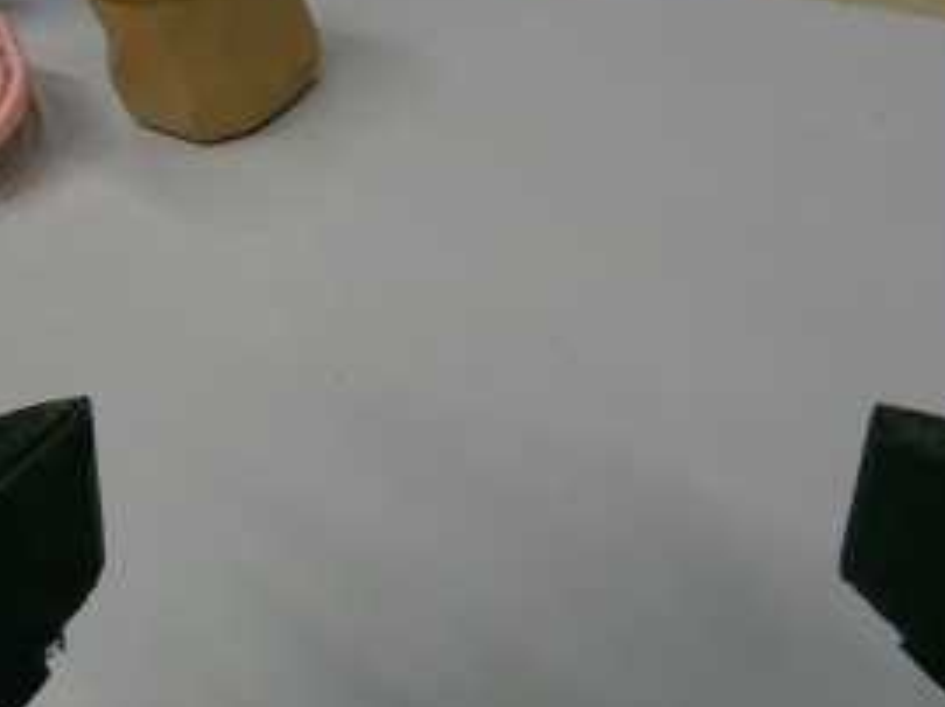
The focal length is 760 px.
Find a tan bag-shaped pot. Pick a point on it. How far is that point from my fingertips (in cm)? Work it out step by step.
Where the fingertips would meet: at (454, 422), depth: about 11.2 cm
Tan bag-shaped pot: at (197, 5), depth: about 25.9 cm
Ahead = object depth - fingertip depth = 25.9 - 11.2 = 14.7 cm
Right of the fingertips: about -7.6 cm
Down from the fingertips: about -13.2 cm
Straight-line distance = sqrt(ahead^2 + right^2 + down^2) = sqrt(14.7^2 + (-7.6)^2 + (-13.2)^2) = 21.2 cm
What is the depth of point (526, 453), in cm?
18.8
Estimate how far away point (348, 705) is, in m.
0.153
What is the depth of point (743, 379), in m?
0.195
